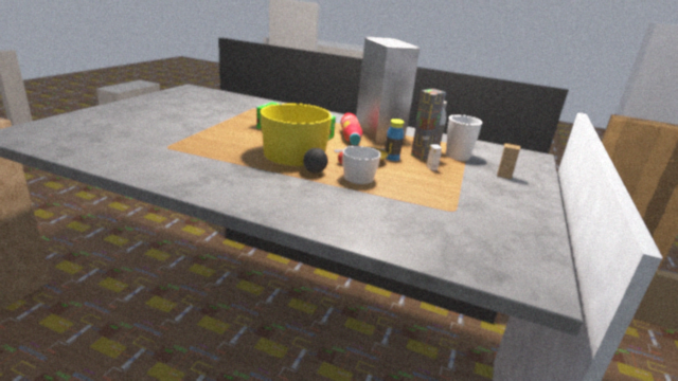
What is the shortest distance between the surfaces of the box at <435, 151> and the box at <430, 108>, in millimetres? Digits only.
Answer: 43
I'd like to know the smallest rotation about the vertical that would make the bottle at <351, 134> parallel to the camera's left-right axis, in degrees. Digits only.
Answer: 85
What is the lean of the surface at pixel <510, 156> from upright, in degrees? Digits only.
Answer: 0
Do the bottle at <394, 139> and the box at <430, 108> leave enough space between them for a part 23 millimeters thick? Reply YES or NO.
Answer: YES
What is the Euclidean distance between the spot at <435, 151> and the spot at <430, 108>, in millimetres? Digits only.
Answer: 109
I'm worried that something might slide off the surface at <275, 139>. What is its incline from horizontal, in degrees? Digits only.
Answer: 86
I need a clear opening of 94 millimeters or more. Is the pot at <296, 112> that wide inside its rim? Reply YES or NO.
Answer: YES
